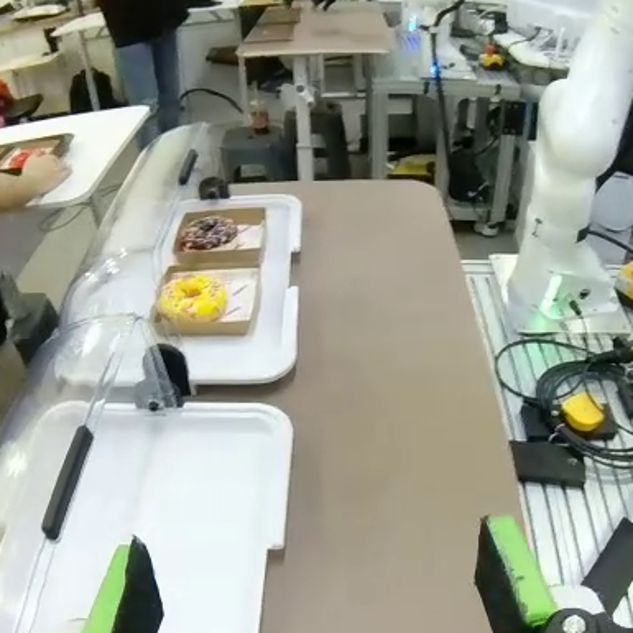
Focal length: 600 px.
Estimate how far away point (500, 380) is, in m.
0.890
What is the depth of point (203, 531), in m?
0.572
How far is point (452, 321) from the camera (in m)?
0.781
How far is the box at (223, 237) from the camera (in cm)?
95.7
